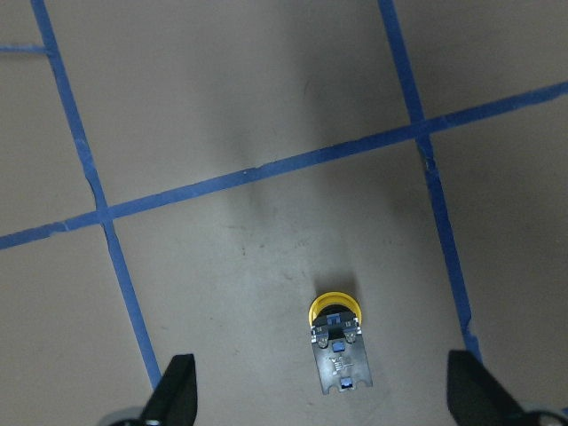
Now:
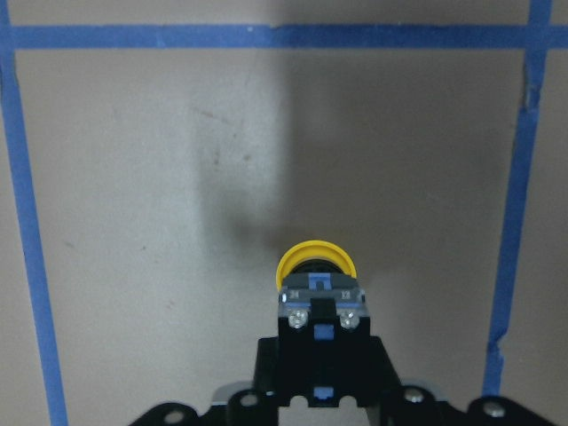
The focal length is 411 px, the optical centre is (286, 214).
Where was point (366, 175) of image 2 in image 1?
[339, 238]
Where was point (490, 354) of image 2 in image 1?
[465, 336]
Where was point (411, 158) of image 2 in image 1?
[364, 220]
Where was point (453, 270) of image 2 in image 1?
[416, 285]
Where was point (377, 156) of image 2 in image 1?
[343, 225]
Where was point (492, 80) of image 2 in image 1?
[400, 161]
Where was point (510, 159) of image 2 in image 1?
[429, 205]
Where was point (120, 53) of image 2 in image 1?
[172, 205]
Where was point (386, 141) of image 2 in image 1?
[345, 214]
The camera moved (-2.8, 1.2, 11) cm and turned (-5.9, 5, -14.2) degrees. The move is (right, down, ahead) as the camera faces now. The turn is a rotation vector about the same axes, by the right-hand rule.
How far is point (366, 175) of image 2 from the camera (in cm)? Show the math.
Match in image 1: (339, 238)
Lens distortion: small
Without the rotation = (339, 238) rotated by (5.9, -5, 14.2) degrees = (301, 204)
Shift in x = 301 - 366 = -65 px
Pixels from centre = 301 - 286 = 15 px
Depth = (focal length · move right - pixels from centre · move ahead) / shift = (411 · (-2.8) - 15 · 11) / (-65) = (-1150.8 - 165) / (-65) = -1315.8 / (-65) = 20.2 cm
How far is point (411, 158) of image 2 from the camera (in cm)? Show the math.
Match in image 1: (364, 220)
Lens distortion: small
Without the rotation = (364, 220) rotated by (5.9, -5, 14.2) degrees = (329, 193)
Shift in x = 329 - 411 = -82 px
Pixels from centre = 329 - 286 = 43 px
Depth = (focal length · move right - pixels from centre · move ahead) / shift = (411 · (-2.8) - 43 · 11) / (-82) = (-1150.8 - 473) / (-82) = -1623.8 / (-82) = 19.8 cm
